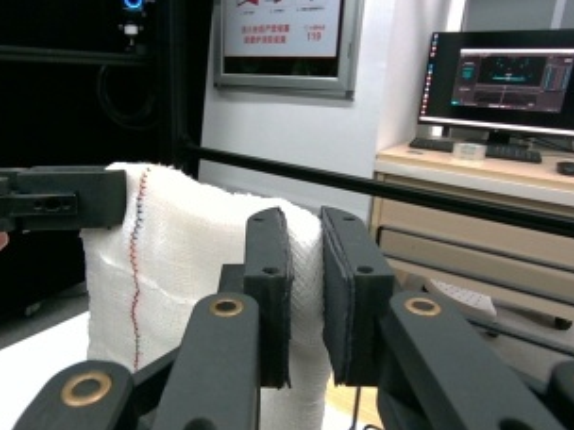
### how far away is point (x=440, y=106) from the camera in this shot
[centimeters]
That's 169.8cm.

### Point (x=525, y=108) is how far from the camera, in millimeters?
1530mm from the camera.

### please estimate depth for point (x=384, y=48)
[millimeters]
That's 1342mm.

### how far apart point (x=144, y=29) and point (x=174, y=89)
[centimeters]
Around 23.4cm.

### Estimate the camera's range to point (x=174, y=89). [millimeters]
I'd say 1486mm.

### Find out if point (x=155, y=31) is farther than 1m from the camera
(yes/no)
Yes

